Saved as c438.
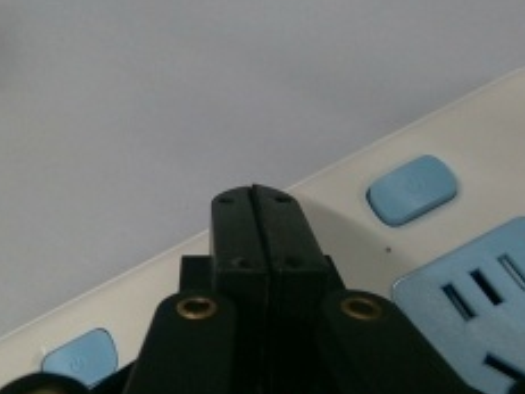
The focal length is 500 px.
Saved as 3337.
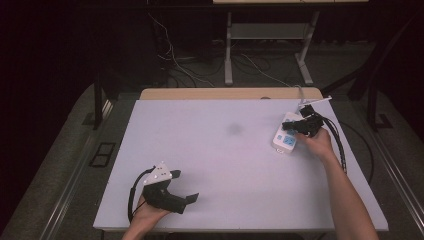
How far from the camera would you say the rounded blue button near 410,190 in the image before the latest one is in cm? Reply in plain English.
Measured from the camera, the rounded blue button near 410,190 in the image before the latest one is 10.9 cm away.
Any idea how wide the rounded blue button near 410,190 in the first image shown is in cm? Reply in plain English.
A grasp on the rounded blue button near 410,190 in the first image shown requires a jaw opening of about 1.1 cm.
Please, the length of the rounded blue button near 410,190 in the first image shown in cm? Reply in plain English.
The physical length of the rounded blue button near 410,190 in the first image shown comes to roughly 1.9 cm.
